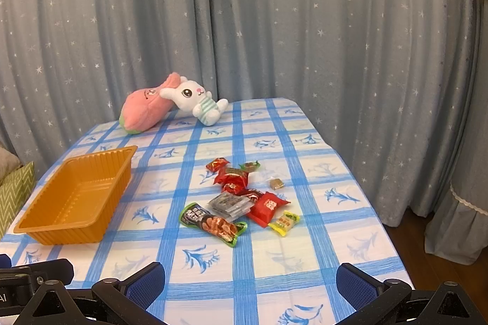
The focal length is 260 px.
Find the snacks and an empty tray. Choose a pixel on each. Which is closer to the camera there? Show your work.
Snacks: at (241, 201), depth ≈ 41.3 cm
Empty tray: at (75, 198), depth ≈ 52.3 cm
Depths: 41.3 < 52.3
Closer: snacks
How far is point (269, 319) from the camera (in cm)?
28.9
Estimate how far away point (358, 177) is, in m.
1.328
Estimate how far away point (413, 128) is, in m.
1.030
